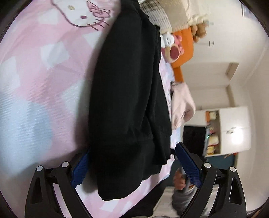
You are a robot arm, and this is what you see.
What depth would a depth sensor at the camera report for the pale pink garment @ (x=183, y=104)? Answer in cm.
About 58 centimetres from the camera.
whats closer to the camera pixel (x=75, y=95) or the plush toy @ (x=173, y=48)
Pixel (x=75, y=95) is the nearer one.
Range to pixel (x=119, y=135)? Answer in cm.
It's roughly 11 centimetres from the lens.
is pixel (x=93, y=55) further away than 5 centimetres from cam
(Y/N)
Y.
